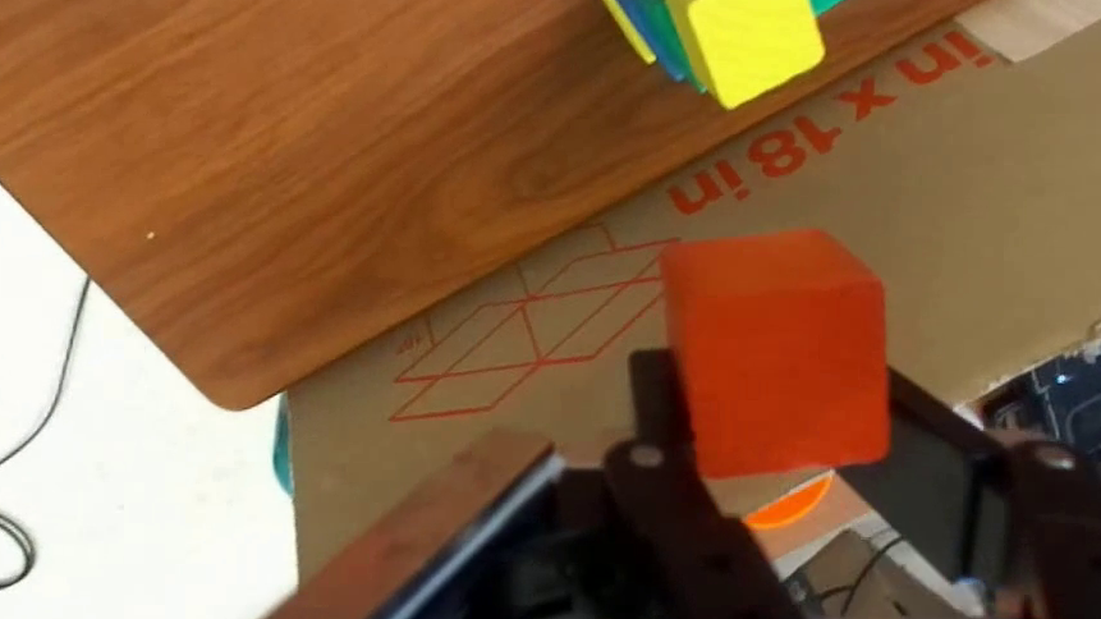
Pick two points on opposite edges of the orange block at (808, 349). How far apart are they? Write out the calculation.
Actual size: about 3.2 cm
Endpoints: (678, 363), (885, 341)
Apparent size = sqrt((885 - 678)^2 + (363 - 341)^2) = 208 px
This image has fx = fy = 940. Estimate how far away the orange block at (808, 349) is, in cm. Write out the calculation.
Distance from the camera = focal length * actual size / apparent size = 940 * 3.2 / 208 = 14.5 cm
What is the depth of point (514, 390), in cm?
41.1
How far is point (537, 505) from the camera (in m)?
0.12
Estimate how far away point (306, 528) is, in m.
0.42
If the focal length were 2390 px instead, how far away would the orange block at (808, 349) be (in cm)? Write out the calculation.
Distance from the camera = focal length * actual size / apparent size = 2390 * 3.2 / 208 = 36.8 cm
